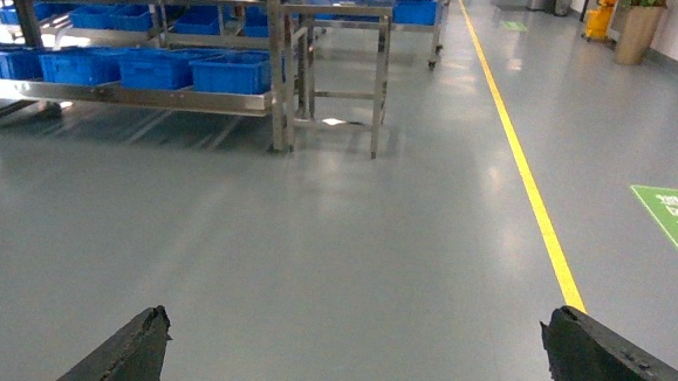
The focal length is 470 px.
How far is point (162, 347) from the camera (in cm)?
9.9
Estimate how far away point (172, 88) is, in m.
2.478
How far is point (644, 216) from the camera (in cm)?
205.4
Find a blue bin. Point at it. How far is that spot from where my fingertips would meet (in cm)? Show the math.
Where the fingertips would meet: pixel (352, 320), depth ≈ 10.1 cm
Blue bin: pixel (234, 73), depth ≈ 231.9 cm
Forward = object depth - fingertip depth = 231.9 - 10.1 = 221.8 cm
Right of the fingertips ≈ -38.3 cm
Down from the fingertips ≈ -72.1 cm
Straight-line distance = √(forward² + right² + down²) = √(221.8² + (-38.3)² + (-72.1)²) = 236.3 cm
